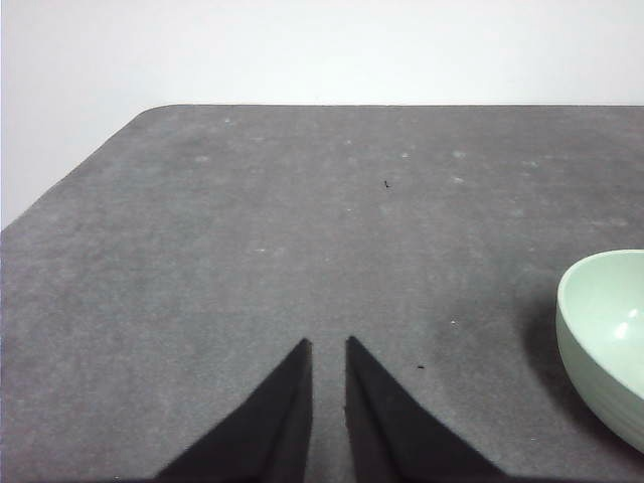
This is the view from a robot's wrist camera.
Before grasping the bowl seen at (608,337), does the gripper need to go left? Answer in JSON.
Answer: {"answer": false}
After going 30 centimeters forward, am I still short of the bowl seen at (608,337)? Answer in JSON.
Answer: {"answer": false}
